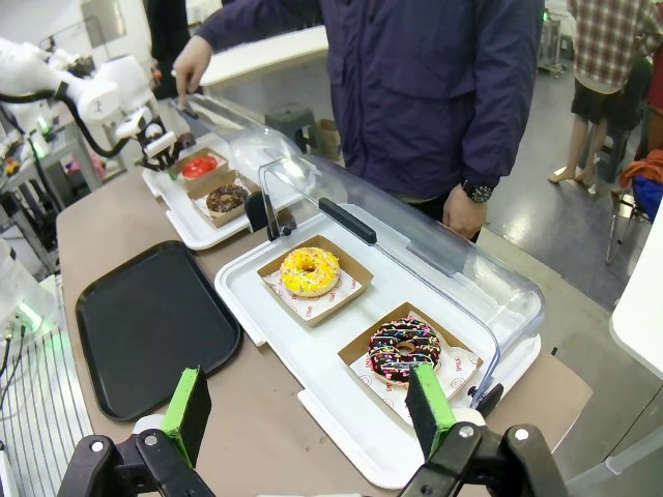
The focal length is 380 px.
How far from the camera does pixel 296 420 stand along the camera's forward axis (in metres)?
0.446

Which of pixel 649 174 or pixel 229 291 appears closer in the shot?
pixel 229 291

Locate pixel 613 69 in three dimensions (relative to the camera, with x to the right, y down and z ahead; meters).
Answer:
(1.395, -0.922, 1.309)

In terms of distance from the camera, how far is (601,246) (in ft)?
5.074

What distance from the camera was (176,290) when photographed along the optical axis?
0.637 metres

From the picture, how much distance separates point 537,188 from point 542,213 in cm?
24.0

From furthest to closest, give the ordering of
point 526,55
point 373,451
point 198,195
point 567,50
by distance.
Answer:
1. point 567,50
2. point 198,195
3. point 526,55
4. point 373,451

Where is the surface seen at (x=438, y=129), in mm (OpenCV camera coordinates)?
(185, -219, 609)

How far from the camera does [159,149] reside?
76.4cm

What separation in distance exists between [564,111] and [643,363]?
3.112m

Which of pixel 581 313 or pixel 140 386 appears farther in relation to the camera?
pixel 581 313

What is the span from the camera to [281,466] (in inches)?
15.86

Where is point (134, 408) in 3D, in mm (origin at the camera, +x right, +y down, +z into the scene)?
(-294, 226, 471)

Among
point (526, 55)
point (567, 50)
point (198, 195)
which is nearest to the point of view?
point (526, 55)

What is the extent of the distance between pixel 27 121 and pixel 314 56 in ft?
5.691

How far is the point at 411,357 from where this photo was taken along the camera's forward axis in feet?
1.467

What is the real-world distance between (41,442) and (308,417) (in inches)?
24.19

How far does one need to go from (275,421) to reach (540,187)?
6.759 ft

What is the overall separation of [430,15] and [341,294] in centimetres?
45.9

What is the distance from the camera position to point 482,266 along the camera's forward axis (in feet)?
1.261

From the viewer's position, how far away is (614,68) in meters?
1.301

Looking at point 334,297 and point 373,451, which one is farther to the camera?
point 334,297

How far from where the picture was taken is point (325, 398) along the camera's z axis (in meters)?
0.460
